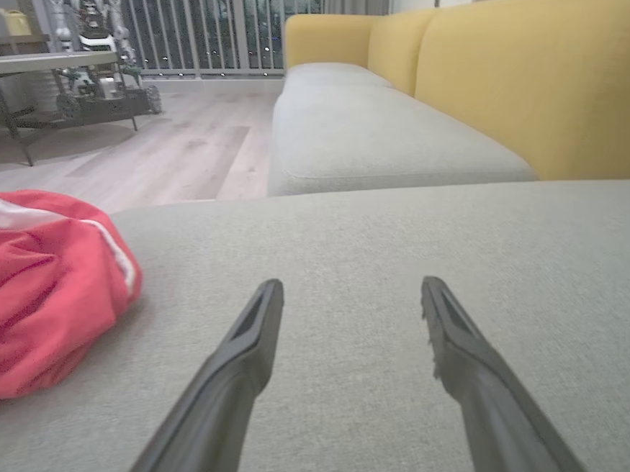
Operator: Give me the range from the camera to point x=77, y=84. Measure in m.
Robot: Looks like 2.65 m.
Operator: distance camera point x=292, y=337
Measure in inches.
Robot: Approximately 10 in.
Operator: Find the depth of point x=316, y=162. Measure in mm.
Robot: 695 mm or so.
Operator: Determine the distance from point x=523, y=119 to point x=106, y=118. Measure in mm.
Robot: 2614 mm
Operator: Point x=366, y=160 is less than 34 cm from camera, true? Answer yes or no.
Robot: No
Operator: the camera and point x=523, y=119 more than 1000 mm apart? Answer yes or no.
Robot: No
